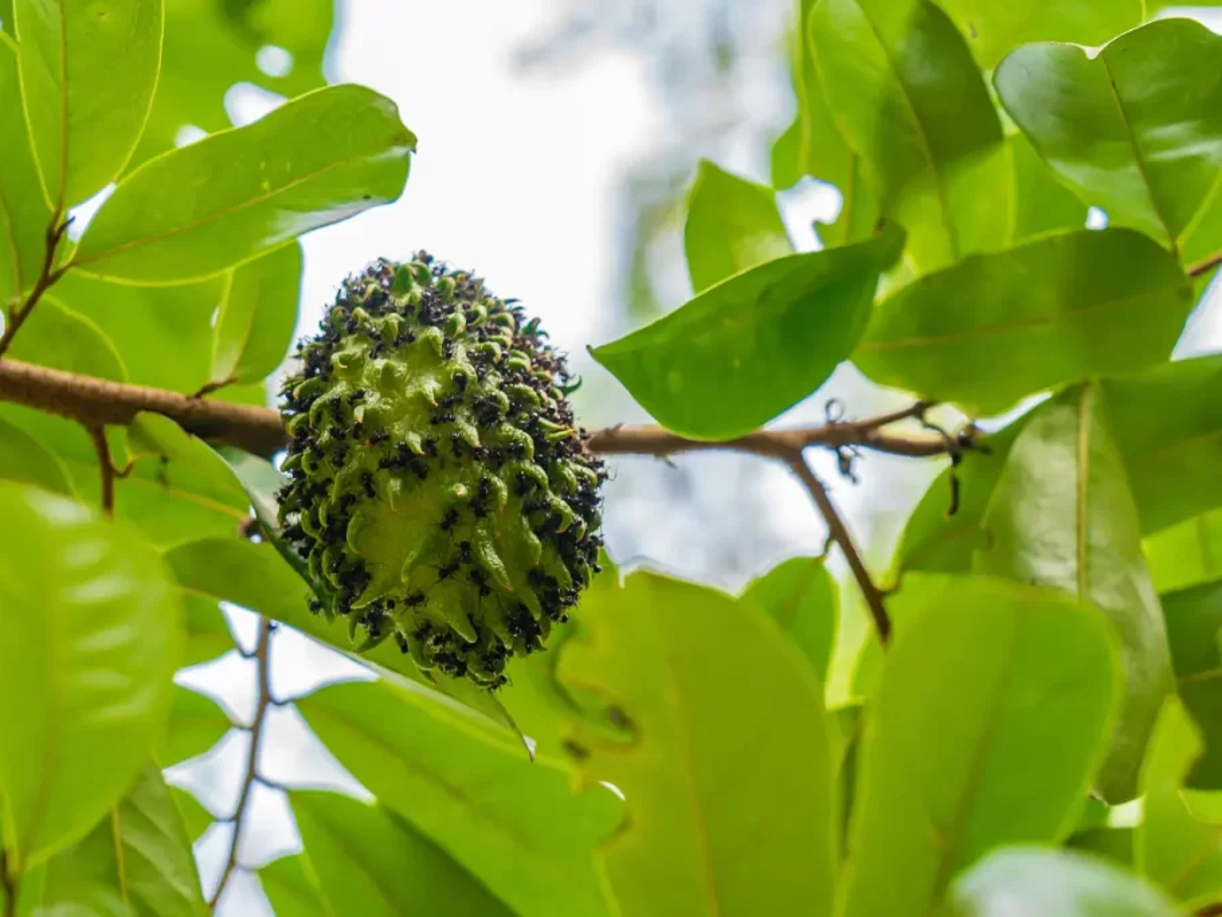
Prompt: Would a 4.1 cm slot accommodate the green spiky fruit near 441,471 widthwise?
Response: no

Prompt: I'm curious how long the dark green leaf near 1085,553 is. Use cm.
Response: 9.5 cm

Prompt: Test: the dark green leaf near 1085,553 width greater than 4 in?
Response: no

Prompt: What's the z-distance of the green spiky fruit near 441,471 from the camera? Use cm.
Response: 41.1 cm

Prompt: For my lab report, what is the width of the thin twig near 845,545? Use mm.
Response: 4 mm

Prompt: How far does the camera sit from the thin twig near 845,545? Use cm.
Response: 46.5 cm

